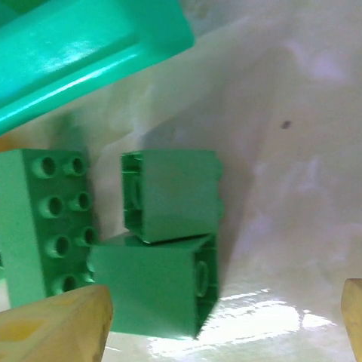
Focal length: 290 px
- the long green brick at pixel (41, 219) depth along approach from the gripper tips (centimetres): 2.8
- in-plane offset from the tool axis to the long green brick at pixel (41, 219) (centimetres): 7.2 to the left, then 1.1 up
